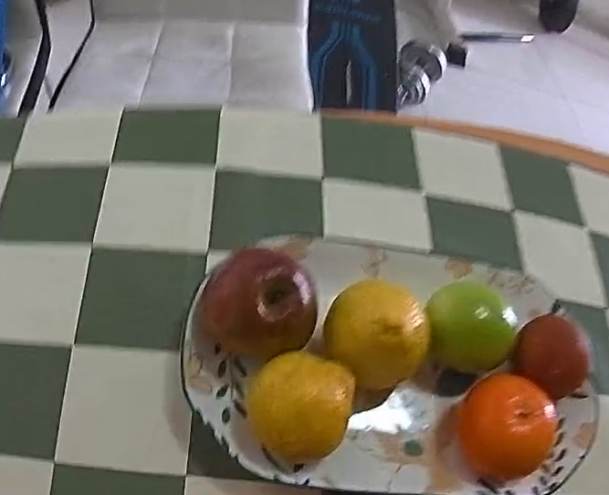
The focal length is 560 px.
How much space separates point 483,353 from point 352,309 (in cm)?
8.7

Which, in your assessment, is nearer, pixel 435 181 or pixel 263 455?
pixel 263 455

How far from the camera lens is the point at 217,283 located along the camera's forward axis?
0.972 feet

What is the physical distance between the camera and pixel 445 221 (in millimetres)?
426

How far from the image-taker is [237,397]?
0.31m

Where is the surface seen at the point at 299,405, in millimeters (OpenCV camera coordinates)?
(-1, 76, 264)

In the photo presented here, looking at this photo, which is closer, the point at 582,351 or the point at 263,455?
the point at 263,455

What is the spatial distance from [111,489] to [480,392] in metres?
0.22

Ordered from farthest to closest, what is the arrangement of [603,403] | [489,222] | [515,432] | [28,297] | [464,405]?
[489,222]
[603,403]
[28,297]
[464,405]
[515,432]

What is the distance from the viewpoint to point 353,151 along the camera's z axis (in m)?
0.45

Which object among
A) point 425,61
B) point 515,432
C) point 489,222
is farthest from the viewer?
point 425,61

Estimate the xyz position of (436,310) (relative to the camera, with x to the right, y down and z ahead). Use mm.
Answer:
(79, 34, 325)

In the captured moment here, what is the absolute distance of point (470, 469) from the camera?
30.9cm

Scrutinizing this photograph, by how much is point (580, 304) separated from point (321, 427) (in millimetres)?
263

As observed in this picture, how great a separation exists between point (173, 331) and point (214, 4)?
83.2cm

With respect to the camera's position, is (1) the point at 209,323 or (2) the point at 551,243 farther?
(2) the point at 551,243

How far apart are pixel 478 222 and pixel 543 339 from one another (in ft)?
0.43

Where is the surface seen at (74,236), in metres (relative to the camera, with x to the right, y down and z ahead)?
(-0.158, -0.013, 0.368)

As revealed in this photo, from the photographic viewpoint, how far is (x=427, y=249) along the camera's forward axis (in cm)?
40.8

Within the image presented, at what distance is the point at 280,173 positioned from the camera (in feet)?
1.39

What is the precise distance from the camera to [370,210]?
1.371 ft

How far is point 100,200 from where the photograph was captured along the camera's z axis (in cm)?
38.7

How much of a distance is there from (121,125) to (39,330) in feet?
0.61
